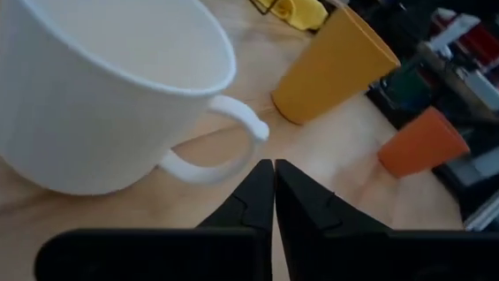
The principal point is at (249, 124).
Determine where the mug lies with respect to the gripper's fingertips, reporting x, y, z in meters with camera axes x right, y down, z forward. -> [-0.067, -0.033, -0.019]
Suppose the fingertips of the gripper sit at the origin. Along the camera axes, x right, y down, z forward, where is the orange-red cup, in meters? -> [0.245, 0.007, 0.294]
